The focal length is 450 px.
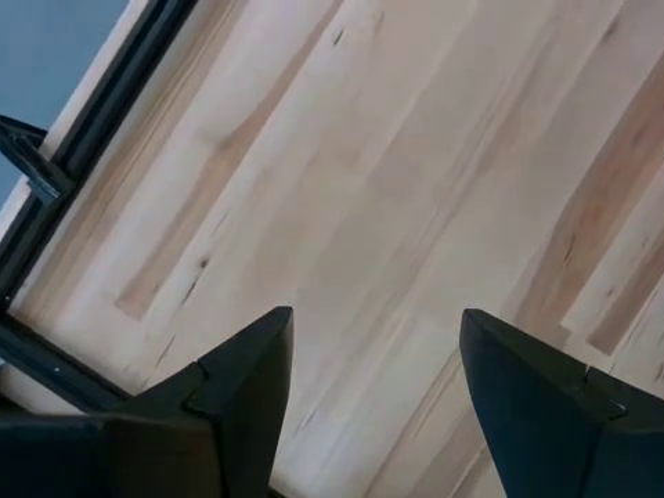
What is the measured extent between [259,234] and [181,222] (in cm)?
6.1

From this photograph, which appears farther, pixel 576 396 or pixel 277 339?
pixel 277 339

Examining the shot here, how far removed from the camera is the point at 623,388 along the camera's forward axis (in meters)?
0.07

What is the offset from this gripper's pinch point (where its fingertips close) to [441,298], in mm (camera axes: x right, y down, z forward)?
(70, 17, 226)

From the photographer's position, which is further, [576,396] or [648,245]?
[648,245]

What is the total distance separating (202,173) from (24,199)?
0.13 meters

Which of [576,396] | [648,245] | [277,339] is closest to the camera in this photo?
[576,396]

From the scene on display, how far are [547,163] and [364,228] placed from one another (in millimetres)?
146

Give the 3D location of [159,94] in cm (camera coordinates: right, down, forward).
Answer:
(-13.3, -11.9, 34.9)

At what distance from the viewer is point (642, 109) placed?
328 millimetres

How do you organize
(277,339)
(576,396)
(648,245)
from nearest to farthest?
1. (576,396)
2. (277,339)
3. (648,245)

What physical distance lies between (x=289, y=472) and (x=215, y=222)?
0.655ft

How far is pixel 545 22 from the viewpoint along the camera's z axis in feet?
1.09

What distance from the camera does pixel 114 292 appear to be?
349mm

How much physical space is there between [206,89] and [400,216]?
178 mm

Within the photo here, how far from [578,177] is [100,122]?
0.36m

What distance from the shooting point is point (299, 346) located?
1.118ft

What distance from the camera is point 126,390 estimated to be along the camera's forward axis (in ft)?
1.14

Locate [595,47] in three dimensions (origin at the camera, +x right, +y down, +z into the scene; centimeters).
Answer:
(19.9, -15.2, 33.1)

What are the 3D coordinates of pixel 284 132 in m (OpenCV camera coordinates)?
(-0.036, -0.089, 0.344)

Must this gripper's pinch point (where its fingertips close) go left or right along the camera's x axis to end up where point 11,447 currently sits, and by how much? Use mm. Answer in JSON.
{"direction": "left", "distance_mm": 38}

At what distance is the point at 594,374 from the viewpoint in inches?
2.81

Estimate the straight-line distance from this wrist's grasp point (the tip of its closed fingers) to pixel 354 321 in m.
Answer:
0.23

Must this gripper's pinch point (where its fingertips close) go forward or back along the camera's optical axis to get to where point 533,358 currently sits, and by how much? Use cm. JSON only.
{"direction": "back", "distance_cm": 3.1}

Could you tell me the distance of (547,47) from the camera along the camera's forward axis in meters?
0.33

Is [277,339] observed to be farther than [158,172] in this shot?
No

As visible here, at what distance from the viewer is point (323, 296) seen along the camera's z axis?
340 millimetres
